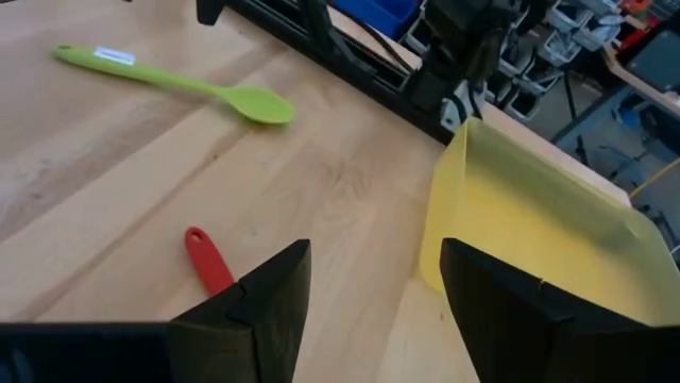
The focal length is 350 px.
Can you tell which is nearer the fingertips, the red spoon at pixel (x=210, y=267) or the green spoon at pixel (x=258, y=102)? Answer: the red spoon
